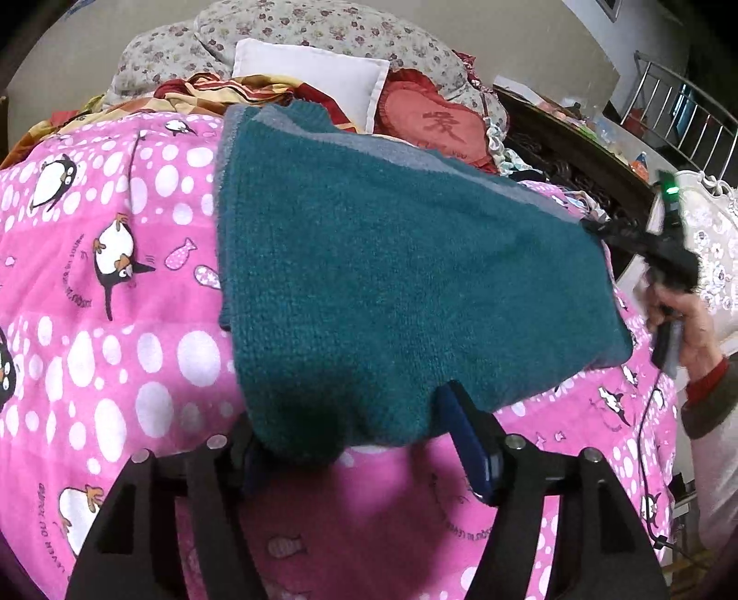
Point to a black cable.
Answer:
[639, 442]

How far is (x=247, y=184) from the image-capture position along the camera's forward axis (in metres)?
0.105

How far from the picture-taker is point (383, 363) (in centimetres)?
10.1

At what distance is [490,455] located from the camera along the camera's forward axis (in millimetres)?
68

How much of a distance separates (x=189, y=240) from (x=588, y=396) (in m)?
0.307

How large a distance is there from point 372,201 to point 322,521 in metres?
0.140

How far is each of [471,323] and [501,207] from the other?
0.106 metres

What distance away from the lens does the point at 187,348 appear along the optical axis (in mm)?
96

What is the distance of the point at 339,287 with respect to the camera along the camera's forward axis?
10.4 cm

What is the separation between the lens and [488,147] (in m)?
0.653

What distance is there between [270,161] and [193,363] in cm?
9.5

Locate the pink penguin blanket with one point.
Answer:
(115, 286)

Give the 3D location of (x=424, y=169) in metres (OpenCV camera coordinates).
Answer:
(0.036, -0.089, 0.161)

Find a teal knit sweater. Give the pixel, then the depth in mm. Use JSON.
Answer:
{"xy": [406, 276], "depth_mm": 124}

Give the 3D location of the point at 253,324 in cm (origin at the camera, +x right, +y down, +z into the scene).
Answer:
(-3.5, 0.5, 8.4)

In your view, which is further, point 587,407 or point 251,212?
point 587,407

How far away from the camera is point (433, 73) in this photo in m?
0.633

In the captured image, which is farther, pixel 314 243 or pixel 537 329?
pixel 537 329

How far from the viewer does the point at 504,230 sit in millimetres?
173
